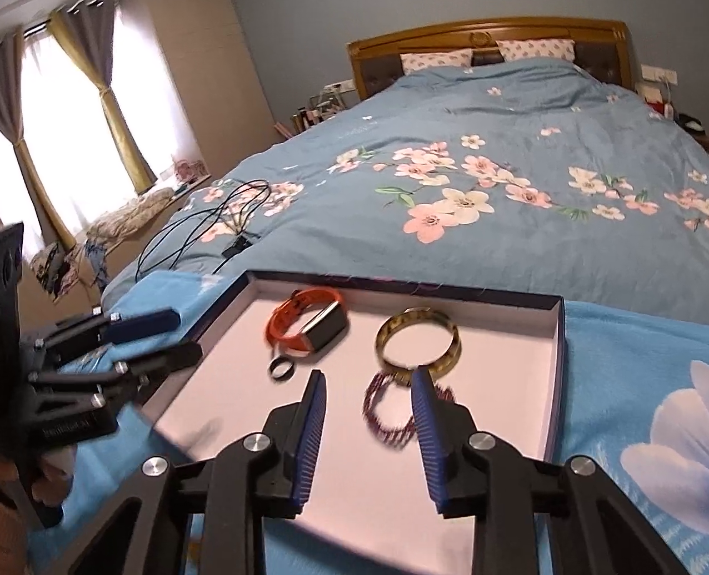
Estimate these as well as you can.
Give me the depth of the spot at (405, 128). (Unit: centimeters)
87.5 centimeters
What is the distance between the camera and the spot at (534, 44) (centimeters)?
127.2 centimeters
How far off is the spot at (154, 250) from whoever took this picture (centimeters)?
90.1 centimeters
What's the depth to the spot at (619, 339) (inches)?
7.3 inches
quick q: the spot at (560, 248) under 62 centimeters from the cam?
Yes
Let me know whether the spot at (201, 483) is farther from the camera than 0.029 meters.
Yes
